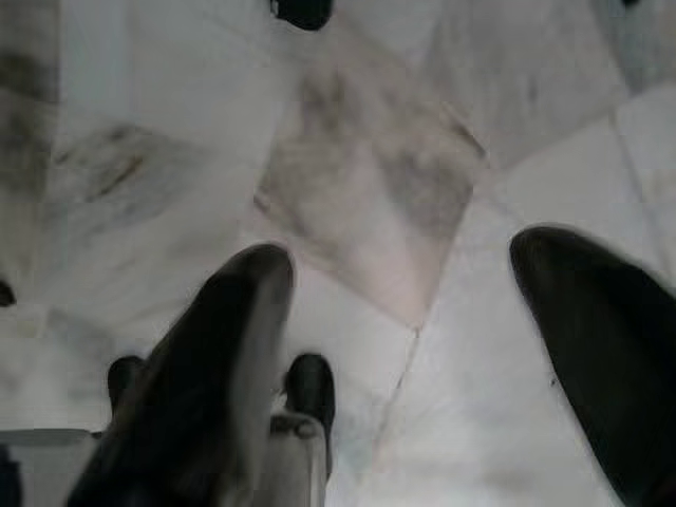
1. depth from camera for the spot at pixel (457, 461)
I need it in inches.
24.9
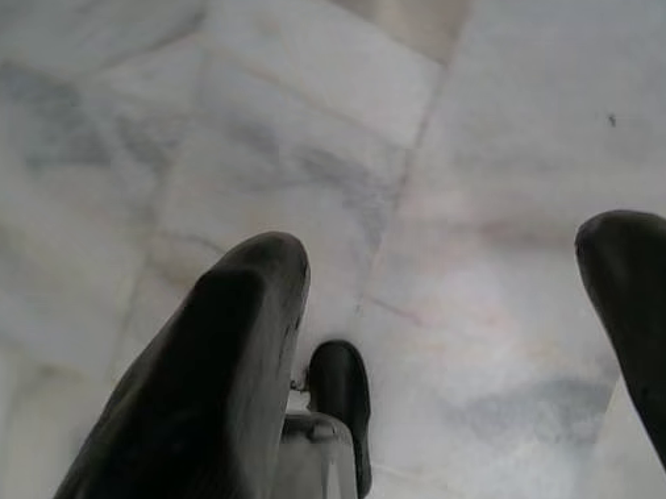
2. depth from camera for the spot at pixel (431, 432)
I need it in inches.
25.1
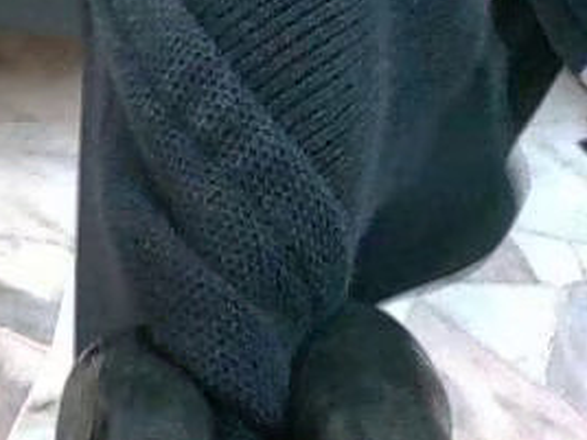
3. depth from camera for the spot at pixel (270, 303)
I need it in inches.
3.0
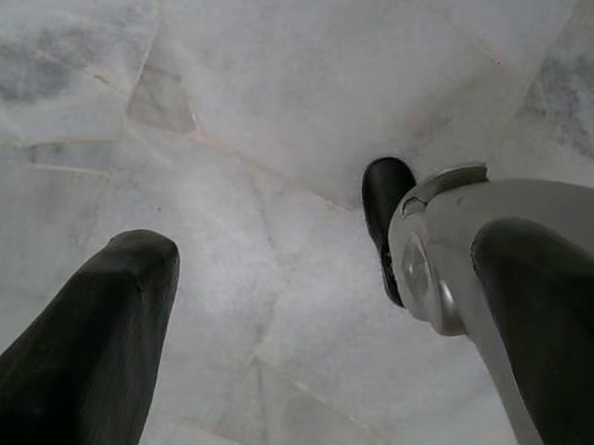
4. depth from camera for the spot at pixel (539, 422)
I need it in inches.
3.3
